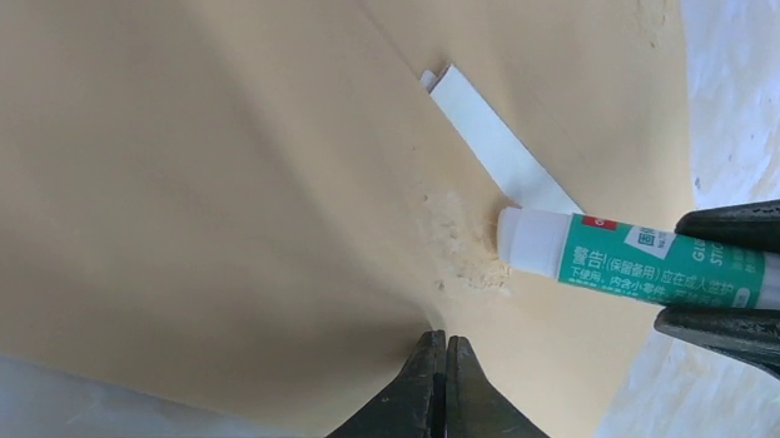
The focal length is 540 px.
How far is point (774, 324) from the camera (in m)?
0.115
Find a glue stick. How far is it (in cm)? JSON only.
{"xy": [627, 260], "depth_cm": 13.4}
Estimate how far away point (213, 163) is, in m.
0.105
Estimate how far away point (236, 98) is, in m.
0.103
